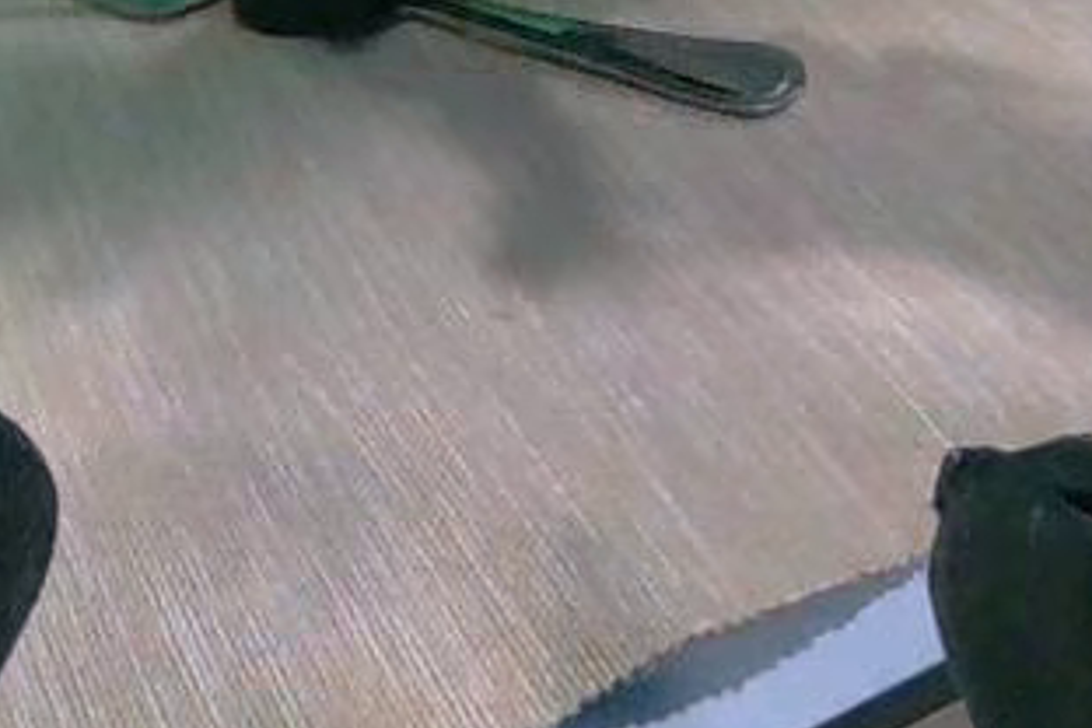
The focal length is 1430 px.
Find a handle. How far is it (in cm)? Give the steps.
Pixel: (722, 75)
Edge pixels: (460, 34), (799, 88)
Span in the image = sqrt((799 - 460)^2 + (88 - 34)^2) = 343 px
Real span: about 7.0 cm
Depth = focal length * real span / span in the image = 1430 * 7.0 / 343 = 29.2 cm
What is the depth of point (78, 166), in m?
0.291
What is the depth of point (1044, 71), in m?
0.283
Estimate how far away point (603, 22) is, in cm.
30.3
